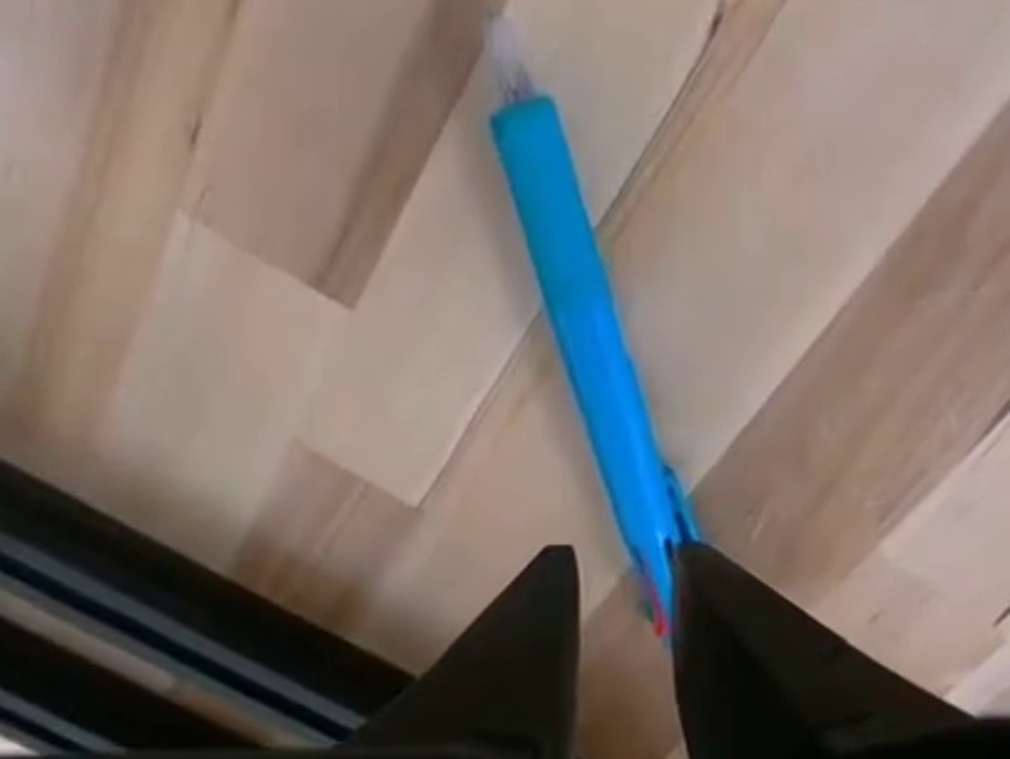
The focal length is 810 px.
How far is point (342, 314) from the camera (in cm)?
17.9
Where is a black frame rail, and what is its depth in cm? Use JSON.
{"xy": [105, 620], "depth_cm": 20.3}
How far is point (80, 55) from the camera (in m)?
0.16
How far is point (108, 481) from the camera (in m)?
0.21
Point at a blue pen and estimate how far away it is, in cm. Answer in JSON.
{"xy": [578, 337], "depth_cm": 16.4}
